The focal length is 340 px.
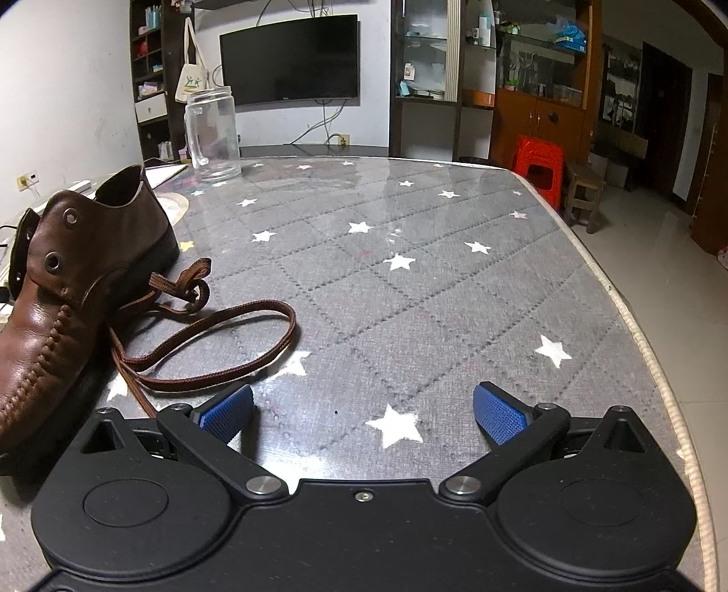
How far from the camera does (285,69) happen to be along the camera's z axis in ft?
6.188

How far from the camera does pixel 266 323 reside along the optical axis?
198 mm

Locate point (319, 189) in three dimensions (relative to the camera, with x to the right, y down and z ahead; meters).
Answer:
(-0.055, -0.135, 0.388)

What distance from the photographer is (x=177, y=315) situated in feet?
0.655

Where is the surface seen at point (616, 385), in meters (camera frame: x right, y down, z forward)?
(0.145, 0.048, 0.153)

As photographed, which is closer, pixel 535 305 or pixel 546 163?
pixel 535 305

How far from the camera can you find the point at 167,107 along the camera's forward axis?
73.24 inches

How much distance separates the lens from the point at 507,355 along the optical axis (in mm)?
177

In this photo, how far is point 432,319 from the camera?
0.202m

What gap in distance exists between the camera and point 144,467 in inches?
2.06

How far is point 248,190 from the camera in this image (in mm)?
395

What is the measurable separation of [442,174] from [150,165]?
8.709ft

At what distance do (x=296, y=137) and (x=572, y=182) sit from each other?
6.251 ft

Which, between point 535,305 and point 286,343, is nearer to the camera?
point 286,343

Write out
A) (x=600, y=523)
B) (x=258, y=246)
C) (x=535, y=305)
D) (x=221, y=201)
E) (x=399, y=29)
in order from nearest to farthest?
(x=600, y=523) < (x=535, y=305) < (x=258, y=246) < (x=221, y=201) < (x=399, y=29)

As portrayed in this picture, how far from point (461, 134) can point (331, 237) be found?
2.010 m

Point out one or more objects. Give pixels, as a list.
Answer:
- loose brown lace [218,337]
- brown leather shoe [68,291]

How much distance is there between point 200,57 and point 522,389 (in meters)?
2.868
